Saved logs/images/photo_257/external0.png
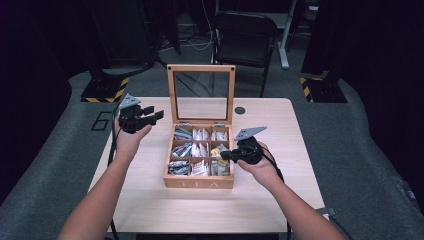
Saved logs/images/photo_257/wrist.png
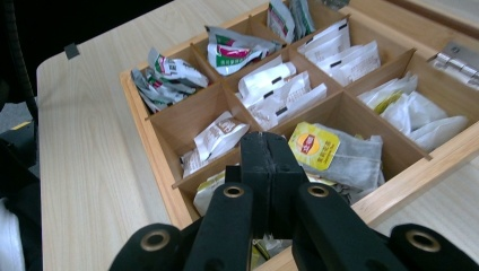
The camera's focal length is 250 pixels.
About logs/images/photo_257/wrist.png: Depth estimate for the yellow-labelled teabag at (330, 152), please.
About 17.0 centimeters
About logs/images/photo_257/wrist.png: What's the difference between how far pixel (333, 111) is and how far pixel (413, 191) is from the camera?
About 5.8 centimeters
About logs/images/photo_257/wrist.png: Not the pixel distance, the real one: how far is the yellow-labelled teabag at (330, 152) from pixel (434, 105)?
About 9.4 centimeters
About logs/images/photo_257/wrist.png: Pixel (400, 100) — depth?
About 17.1 centimeters
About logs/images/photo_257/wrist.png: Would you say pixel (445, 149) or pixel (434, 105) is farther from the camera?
Pixel (434, 105)
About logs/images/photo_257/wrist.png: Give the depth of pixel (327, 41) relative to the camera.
About 22.9 centimeters
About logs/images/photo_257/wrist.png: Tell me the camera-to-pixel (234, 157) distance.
About 16.8 centimeters
